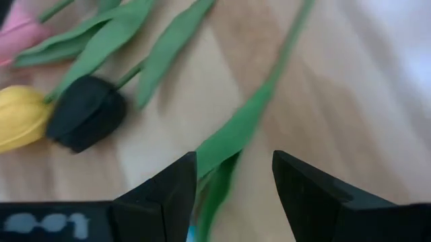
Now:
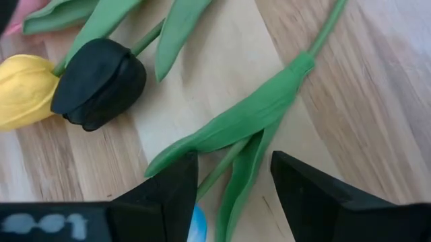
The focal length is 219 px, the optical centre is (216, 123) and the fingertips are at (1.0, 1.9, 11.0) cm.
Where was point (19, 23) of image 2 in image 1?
[10, 58]
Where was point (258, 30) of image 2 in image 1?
[222, 70]
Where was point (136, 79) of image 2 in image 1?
[120, 109]
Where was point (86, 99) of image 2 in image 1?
[77, 126]
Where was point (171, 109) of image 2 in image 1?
[149, 135]
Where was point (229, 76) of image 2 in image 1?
[199, 108]
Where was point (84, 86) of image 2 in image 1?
[75, 115]
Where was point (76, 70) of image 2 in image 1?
[68, 101]
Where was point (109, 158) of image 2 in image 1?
[91, 179]
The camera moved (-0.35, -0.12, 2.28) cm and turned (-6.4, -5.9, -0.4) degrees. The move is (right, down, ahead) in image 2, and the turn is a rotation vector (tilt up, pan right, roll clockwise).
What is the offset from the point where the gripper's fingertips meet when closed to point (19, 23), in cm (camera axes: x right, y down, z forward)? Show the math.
Match in image 1: (10, 58)
Lens distortion: small
With the camera's turn undone = (10, 58) rotated by (6.4, 5.9, 0.4) degrees = (43, 36)
Shift in x = 43 - 19 = 24 px
Pixels from centre = 43 - 216 = -173 px
Depth = (focal length × move right - pixels from centre × move ahead) / shift = (219 × (-0.35) - (-173) × 2.28) / 24 = (-76.65 - (-394.44)) / 24 = 317.79 / 24 = 13.2 cm
Right of the camera = (x - centre x) × depth / focal length = (19 - 216) × 13.2 / 219 = -11.9 cm
Down from the camera = (y - centre y) × depth / focal length = (23 - 123) × 13.2 / 219 = -6.0 cm
From the fingertips = (right, down, depth) - fingertips = (-11.9, -6.0, 13.2) - (1.0, 1.9, 11.0) = (-12.9, -7.9, 2.2) cm
Would closing now pinch that exact spot? no
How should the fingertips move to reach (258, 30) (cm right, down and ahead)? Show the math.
Match in image 1: (222, 70)
Lens distortion: small
With the camera's turn undone = (222, 70) rotated by (6.4, 5.9, 0.4) degrees = (246, 43)
Shift in y = 43 - 30 = 13 px
Pixels from centre = 43 - 123 = -80 px
Depth = (focal length × move down - pixels from centre × move ahead) / shift = (219 × (-0.12) - (-80) × 2.28) / 13 = (-26.28 - (-182.4)) / 13 = 156.12 / 13 = 12.0 cm
Right of the camera = (x - centre x) × depth / focal length = (258 - 216) × 12.0 / 219 = 2.3 cm
Down from the camera = (y - centre y) × depth / focal length = (30 - 123) × 12.0 / 219 = -5.1 cm
From the fingertips = (right, down, depth) - fingertips = (2.3, -5.1, 12.0) - (1.0, 1.9, 11.0) = (1.3, -7.0, 1.0) cm
Would closing now pinch that exact spot? no
